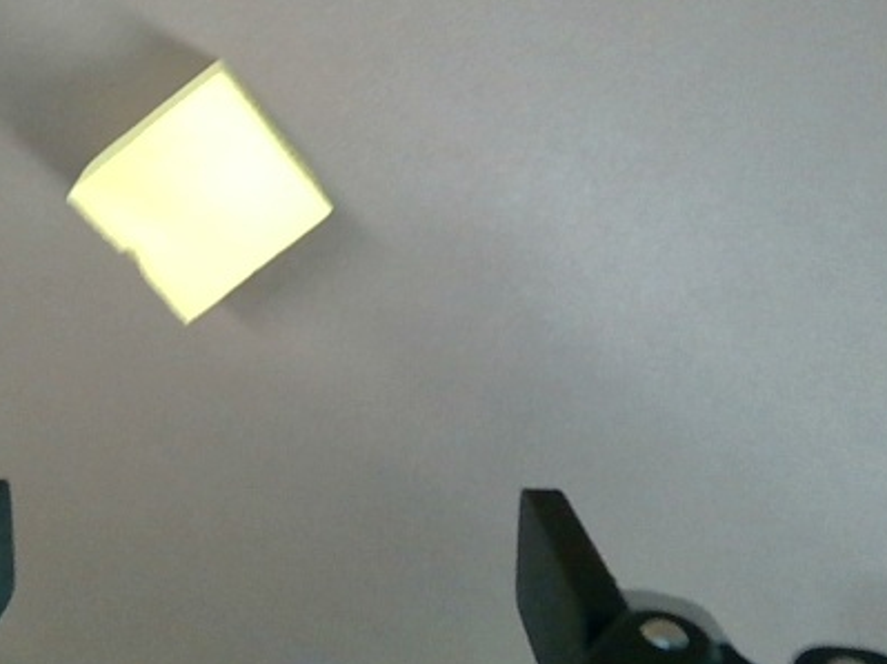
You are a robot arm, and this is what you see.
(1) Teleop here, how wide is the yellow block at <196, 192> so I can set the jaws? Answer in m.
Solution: My estimate is 0.063 m.
